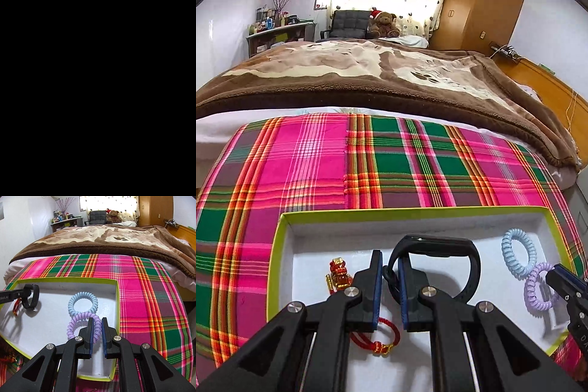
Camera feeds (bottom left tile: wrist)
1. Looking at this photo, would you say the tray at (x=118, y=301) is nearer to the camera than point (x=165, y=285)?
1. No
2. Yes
2
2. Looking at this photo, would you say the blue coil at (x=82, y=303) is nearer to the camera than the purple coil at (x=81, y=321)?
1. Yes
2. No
2
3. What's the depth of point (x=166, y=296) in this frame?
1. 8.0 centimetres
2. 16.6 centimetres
2
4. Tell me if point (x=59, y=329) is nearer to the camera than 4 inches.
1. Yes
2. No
2
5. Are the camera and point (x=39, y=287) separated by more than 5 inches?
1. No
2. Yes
2
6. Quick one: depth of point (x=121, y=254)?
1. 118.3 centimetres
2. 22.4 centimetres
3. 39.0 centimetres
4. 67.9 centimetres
3
